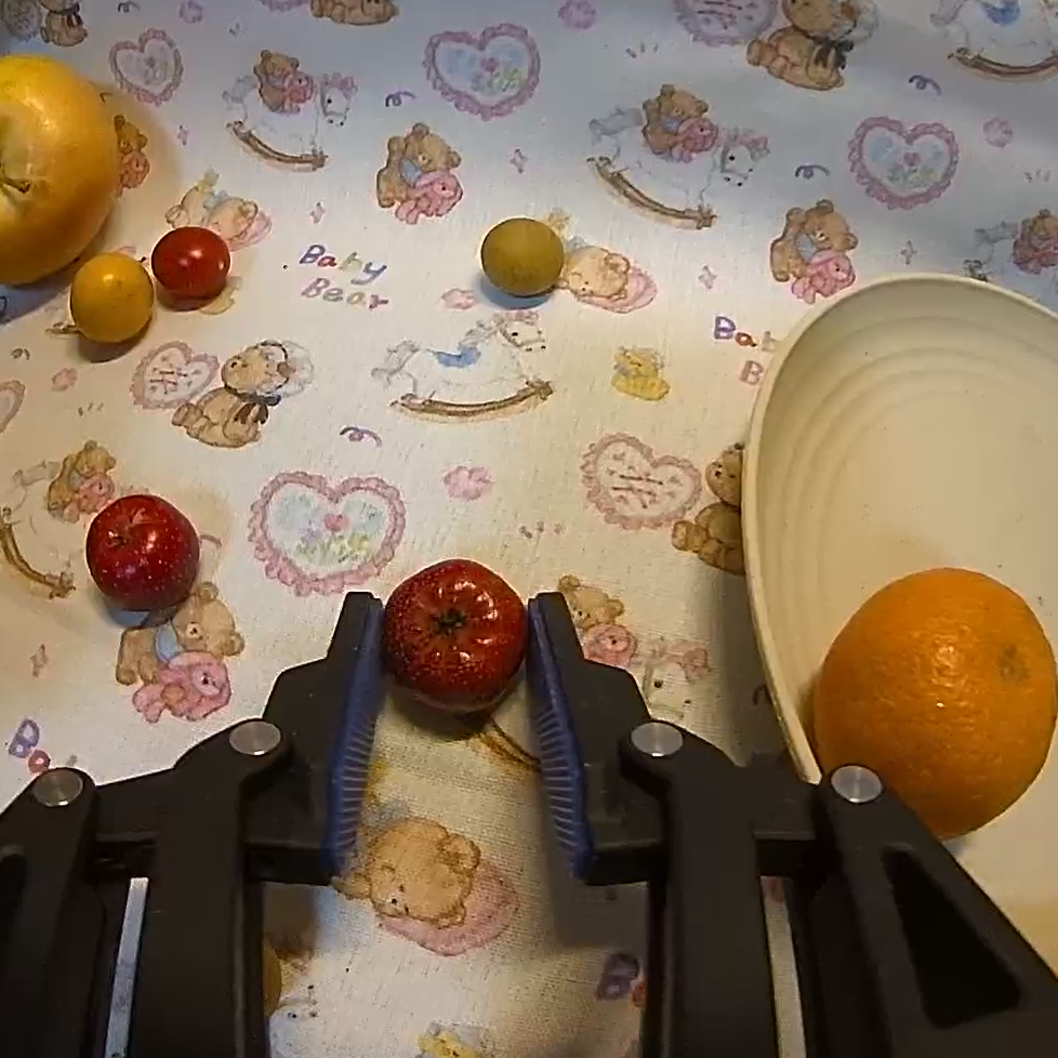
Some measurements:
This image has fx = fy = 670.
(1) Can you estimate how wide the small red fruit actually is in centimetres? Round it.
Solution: 3
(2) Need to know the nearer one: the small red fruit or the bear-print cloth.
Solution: small red fruit
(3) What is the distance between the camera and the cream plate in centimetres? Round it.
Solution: 15
